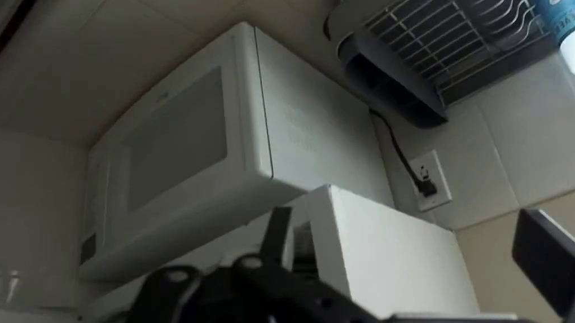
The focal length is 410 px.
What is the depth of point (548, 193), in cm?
69.1
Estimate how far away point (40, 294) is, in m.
0.773
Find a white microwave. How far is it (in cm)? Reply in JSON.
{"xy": [246, 132], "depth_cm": 58.7}
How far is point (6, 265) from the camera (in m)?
0.750
